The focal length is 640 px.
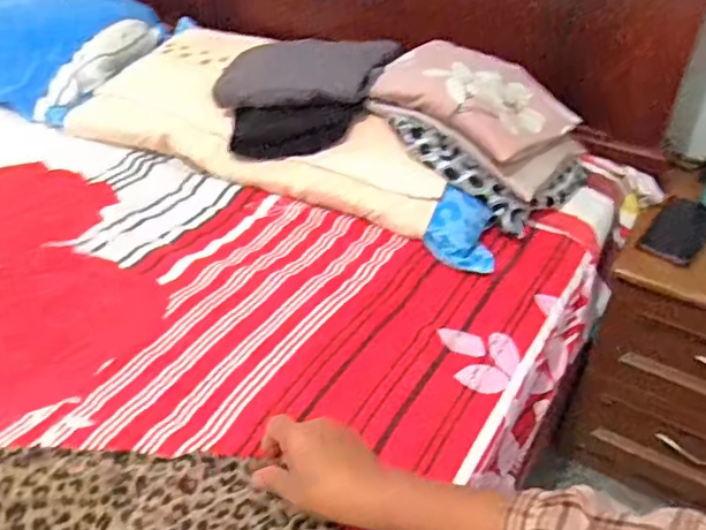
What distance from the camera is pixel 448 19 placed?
1193mm

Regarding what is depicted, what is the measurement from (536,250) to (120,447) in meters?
0.535

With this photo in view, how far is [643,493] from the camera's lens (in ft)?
3.430

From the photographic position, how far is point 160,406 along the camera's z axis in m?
0.637

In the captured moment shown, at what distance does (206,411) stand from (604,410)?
67.9 cm

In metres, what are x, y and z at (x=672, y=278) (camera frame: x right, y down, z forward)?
(0.432, 0.018, 0.855)

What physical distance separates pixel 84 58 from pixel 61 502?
845 mm

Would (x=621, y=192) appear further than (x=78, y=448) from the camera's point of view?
Yes

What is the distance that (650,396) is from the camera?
97.4 centimetres

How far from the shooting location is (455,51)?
0.933 meters

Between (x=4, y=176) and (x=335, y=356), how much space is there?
625 mm

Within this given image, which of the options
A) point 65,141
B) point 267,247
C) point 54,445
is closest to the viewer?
point 54,445

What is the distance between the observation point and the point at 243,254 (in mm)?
830

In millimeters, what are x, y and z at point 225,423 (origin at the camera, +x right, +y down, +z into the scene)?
(-122, 152, 621)

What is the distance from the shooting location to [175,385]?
0.655m

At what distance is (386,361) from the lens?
69.1 centimetres

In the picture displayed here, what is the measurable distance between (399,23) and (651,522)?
109.2 centimetres

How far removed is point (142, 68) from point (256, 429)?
77.4cm

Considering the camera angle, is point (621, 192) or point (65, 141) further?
point (65, 141)

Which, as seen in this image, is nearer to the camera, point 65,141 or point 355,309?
point 355,309

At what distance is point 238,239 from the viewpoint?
2.799 feet

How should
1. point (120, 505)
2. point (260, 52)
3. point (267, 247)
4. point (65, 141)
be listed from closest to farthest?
point (120, 505), point (267, 247), point (260, 52), point (65, 141)

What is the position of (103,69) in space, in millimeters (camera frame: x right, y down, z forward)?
(-435, -340, 1136)
